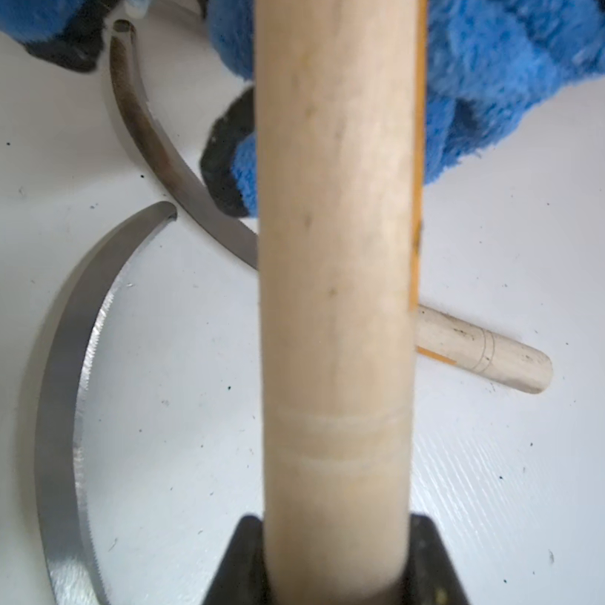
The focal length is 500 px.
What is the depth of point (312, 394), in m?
0.06
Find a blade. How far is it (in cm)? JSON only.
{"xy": [167, 164], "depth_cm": 22.8}
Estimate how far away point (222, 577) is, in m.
0.07
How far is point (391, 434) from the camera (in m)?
0.07
